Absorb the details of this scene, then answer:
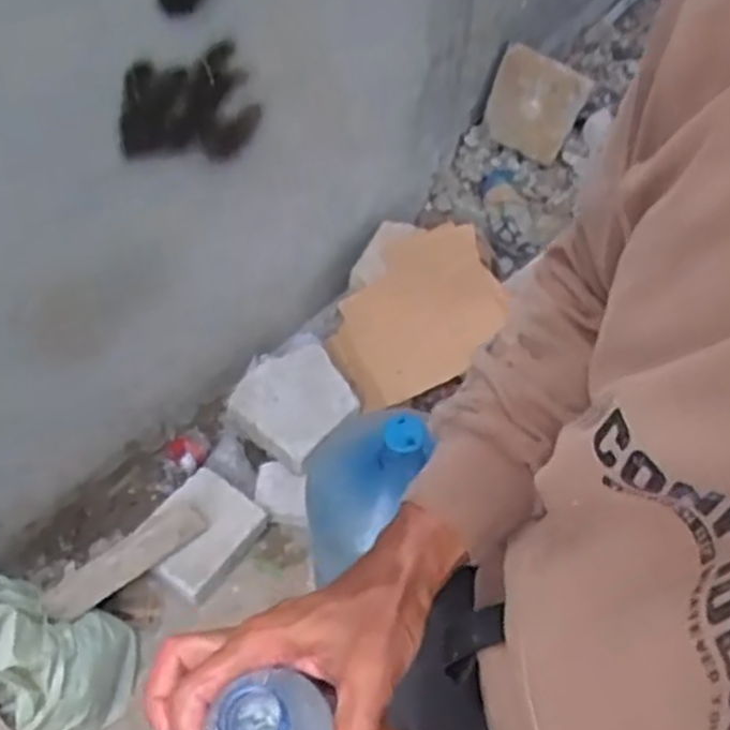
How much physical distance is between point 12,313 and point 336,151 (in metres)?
0.654

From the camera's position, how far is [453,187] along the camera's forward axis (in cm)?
190.8

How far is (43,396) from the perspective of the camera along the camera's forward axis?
1.296m

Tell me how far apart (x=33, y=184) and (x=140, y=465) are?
0.645 m

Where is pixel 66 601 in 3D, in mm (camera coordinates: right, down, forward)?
(-469, 373, 1326)

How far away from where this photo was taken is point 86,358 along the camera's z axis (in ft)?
4.350

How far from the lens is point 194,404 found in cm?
159.1

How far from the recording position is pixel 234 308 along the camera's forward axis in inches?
60.62

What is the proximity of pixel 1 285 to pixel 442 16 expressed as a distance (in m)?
0.951

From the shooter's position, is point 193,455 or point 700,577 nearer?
point 700,577

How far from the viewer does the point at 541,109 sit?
1.775 m

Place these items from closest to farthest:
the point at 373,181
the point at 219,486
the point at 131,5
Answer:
the point at 131,5
the point at 219,486
the point at 373,181

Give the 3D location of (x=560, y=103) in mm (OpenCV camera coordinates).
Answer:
(413, -554, 1782)

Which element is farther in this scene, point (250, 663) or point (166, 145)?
point (166, 145)

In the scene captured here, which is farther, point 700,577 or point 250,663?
point 250,663

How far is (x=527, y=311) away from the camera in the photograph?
51.0cm

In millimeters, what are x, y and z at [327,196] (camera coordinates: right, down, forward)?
(-71, -318, 1588)

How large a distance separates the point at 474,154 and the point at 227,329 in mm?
730

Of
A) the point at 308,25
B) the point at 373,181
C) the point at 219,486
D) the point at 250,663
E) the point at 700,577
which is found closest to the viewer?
the point at 700,577

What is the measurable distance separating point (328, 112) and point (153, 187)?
1.270ft

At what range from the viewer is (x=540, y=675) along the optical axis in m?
0.432

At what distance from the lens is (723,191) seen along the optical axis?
10.60 inches

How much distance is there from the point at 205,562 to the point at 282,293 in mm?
526
